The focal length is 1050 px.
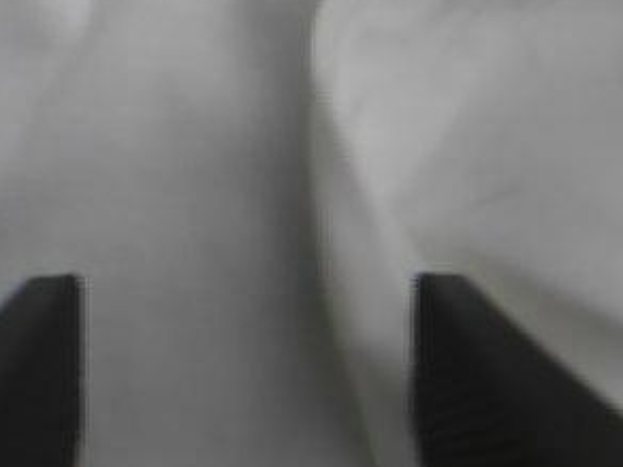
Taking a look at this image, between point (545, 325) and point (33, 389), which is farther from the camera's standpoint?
point (545, 325)

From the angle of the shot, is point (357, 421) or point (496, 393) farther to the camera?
point (357, 421)

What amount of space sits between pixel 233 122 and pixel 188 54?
1.3 cm

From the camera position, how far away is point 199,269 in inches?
6.60

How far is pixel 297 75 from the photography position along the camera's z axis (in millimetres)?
163

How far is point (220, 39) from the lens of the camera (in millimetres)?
161

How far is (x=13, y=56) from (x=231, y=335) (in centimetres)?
5.6

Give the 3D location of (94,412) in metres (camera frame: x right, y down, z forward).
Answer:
(-0.034, 0.028, 0.169)

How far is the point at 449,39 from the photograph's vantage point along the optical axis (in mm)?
166

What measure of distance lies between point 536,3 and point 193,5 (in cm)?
5.4

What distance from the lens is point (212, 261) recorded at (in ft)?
0.550

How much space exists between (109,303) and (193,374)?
1.7cm

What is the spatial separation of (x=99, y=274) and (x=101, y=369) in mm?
15

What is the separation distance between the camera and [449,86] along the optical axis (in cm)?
16.7

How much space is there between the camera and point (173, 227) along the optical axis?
0.544ft

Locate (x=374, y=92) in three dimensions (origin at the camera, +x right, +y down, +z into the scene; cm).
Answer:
(1.0, -2.2, 16.6)

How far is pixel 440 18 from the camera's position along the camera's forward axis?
0.165 m

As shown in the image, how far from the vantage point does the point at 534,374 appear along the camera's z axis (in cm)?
9.9

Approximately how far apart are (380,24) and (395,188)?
0.085 feet

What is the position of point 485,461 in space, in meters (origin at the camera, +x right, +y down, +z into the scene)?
(0.015, 0.020, 0.099)
